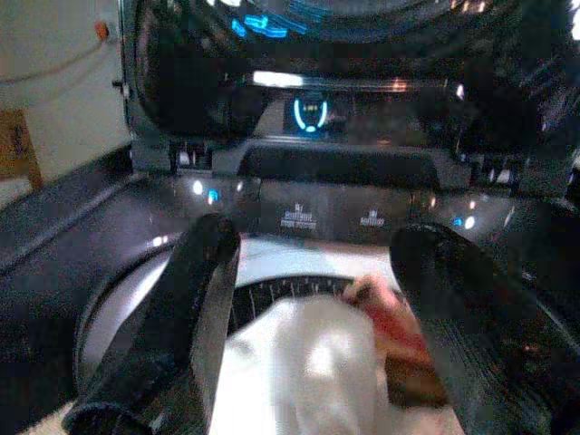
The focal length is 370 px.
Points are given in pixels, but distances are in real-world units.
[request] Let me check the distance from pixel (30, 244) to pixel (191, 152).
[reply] About 181 millimeters, straight-line.
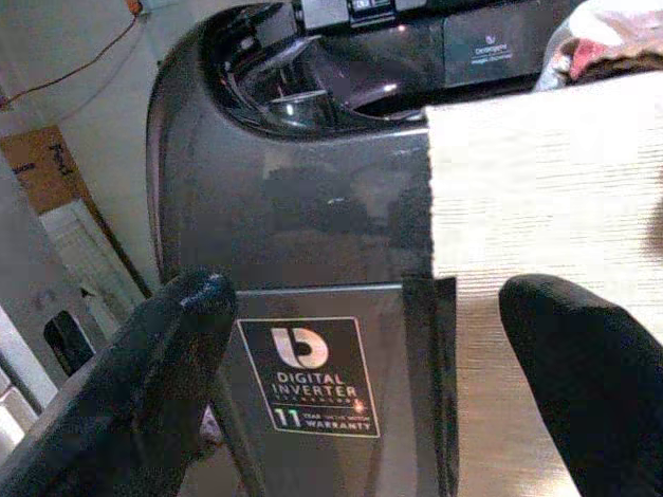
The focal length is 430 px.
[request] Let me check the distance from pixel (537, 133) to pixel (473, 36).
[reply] About 419 millimeters, straight-line.
